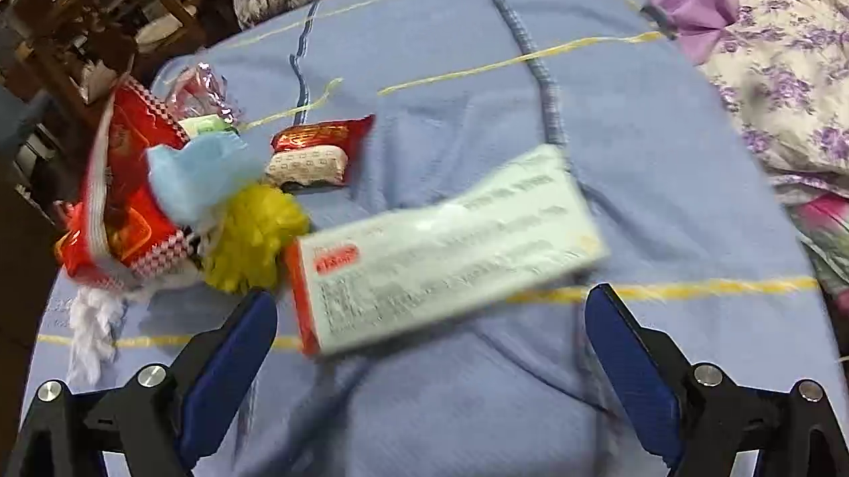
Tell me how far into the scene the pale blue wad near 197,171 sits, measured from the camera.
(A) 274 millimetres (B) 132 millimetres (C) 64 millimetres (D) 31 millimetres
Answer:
B
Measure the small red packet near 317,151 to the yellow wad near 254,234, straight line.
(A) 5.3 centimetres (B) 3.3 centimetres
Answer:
A
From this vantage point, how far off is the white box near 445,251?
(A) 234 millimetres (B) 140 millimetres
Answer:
B
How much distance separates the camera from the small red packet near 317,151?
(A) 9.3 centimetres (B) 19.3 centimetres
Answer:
B
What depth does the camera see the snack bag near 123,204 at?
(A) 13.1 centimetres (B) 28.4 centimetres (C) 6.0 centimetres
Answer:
A
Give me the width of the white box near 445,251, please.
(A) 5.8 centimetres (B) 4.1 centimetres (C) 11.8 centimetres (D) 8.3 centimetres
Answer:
B
